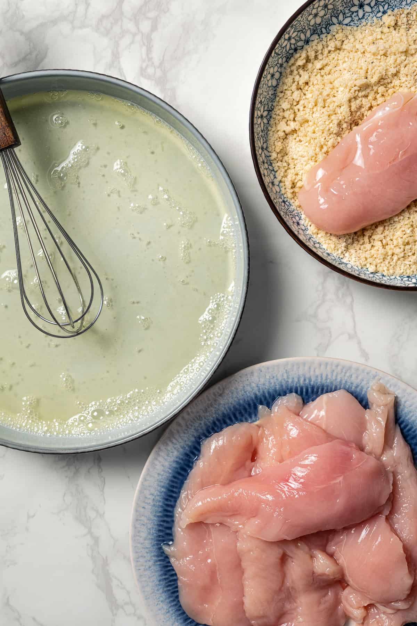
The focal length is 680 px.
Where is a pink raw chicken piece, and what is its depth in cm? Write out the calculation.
Pixel: (299, 495)
Edges: (182, 518), (391, 478)
Apparent size = √((391 - 182)² + (518 - 478)²) = 213 px
Actual size ≈ 14.0 cm
Depth = focal length × actual size / apparent size = 680 × 14.0 / 213 = 44.7 cm
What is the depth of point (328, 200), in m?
0.45
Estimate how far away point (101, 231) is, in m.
0.47
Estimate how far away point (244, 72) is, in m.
0.48
